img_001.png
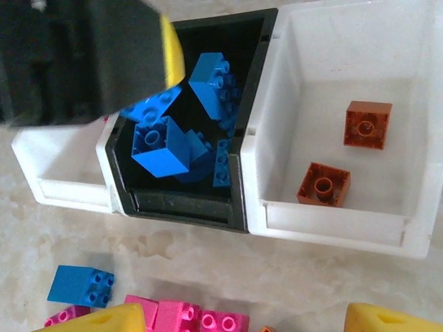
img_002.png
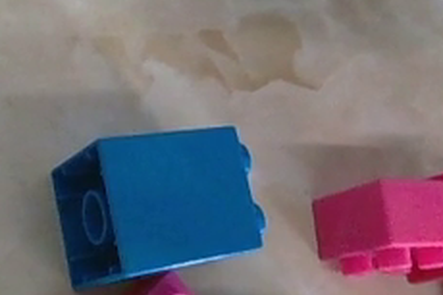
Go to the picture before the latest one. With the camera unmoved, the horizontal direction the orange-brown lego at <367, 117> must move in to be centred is left.
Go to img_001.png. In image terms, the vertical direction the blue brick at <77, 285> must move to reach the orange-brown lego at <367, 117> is up.
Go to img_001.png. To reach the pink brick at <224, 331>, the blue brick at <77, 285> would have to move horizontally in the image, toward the right.
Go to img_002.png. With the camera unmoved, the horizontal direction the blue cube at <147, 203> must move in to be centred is right.
